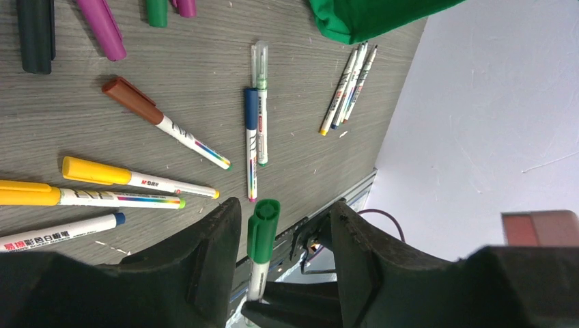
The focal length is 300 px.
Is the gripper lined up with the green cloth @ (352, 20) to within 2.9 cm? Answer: no
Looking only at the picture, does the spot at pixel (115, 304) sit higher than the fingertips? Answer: No.
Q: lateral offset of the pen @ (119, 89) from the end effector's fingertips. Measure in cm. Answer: Looks like 9.8 cm left.
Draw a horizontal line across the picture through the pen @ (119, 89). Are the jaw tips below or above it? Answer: In the picture, the jaw tips are below the pen @ (119, 89).
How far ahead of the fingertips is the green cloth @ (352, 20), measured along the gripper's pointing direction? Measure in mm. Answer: Approx. 238 mm.
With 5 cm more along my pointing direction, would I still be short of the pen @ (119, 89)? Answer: yes
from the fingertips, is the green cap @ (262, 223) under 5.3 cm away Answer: yes
